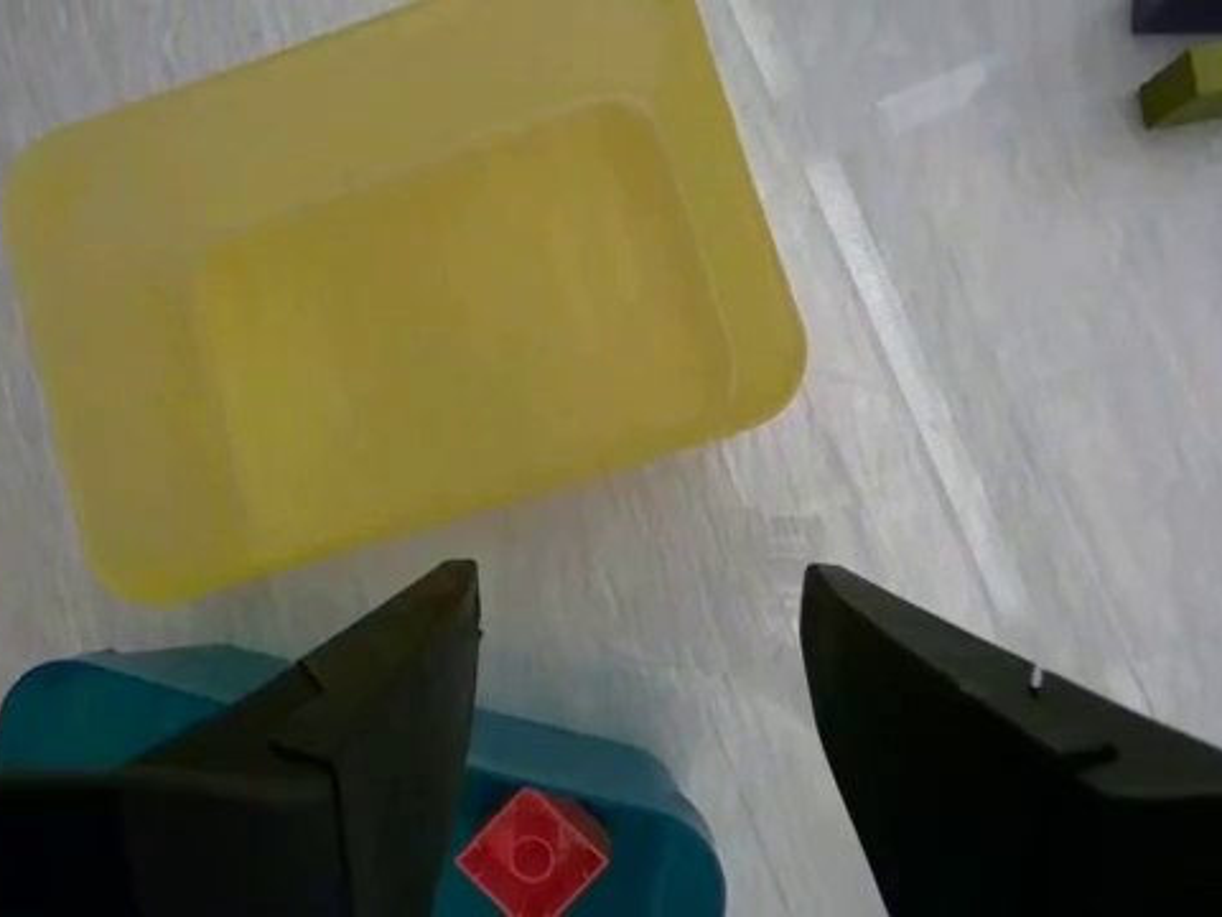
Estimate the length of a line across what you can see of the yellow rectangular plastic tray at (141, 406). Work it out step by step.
True size: about 24.4 cm
Opposite edges: (43, 379), (747, 165)
Size in pixels = sqrt((747 - 43)^2 + (379 - 165)^2) = 736 px
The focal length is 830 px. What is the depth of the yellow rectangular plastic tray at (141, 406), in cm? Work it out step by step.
Distance from the camera = focal length * true size / size in pixels = 830 * 24.4 / 736 = 27.5 cm
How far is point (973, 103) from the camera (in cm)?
25.4
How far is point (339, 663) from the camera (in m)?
0.07
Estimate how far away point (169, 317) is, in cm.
28.1
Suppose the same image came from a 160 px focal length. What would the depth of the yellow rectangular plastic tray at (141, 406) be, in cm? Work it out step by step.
Distance from the camera = focal length * true size / size in pixels = 160 * 24.4 / 736 = 5.3 cm
